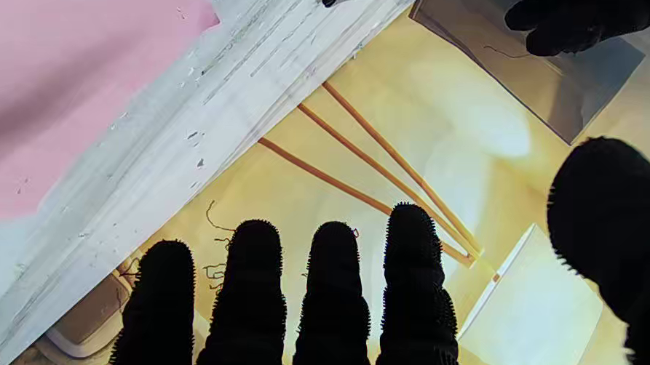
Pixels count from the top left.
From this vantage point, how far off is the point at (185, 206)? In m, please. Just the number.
0.540
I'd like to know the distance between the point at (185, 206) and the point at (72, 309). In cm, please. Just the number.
18.5
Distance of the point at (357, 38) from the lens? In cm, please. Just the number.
60.7
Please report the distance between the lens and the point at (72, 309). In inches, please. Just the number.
18.6
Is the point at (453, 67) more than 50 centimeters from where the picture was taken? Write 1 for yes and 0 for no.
1
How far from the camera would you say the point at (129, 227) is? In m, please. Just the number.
0.420
